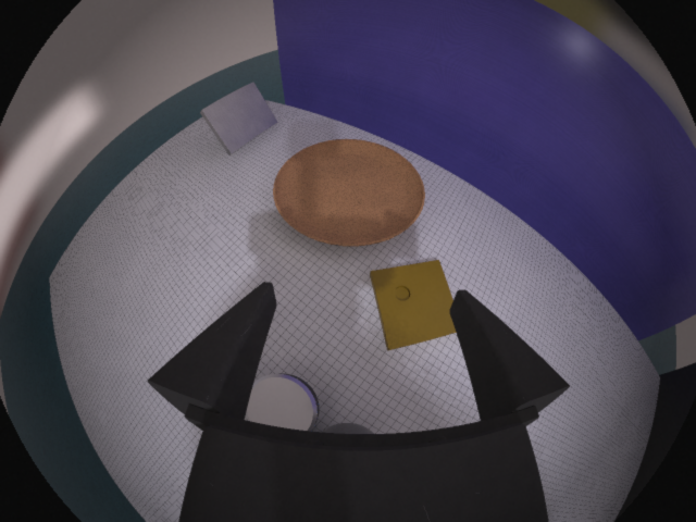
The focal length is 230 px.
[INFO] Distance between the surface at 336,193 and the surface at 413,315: 0.239 m
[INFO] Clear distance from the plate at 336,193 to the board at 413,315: 0.036 m
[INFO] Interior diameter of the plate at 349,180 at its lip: 0.256 m
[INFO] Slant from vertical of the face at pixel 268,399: 90°
